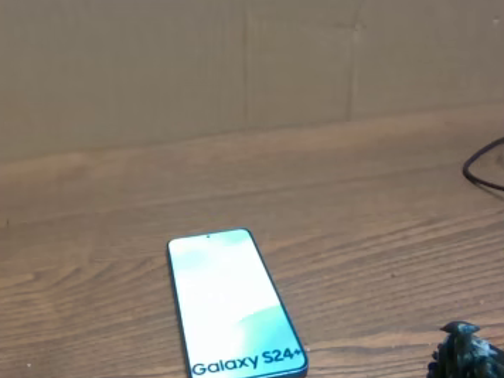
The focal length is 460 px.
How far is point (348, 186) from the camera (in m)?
0.481
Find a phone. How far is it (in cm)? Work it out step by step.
Location: (239, 337)
Edge pixels: (180, 318), (280, 301)
Span in pixels = sqrt((280 - 180)^2 + (318 - 301)^2) = 101 px
Actual span: about 7.3 cm
Distance from the camera = focal length * actual span / span in pixels = 460 * 7.3 / 101 = 33.2 cm
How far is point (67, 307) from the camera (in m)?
0.354
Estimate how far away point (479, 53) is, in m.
0.617
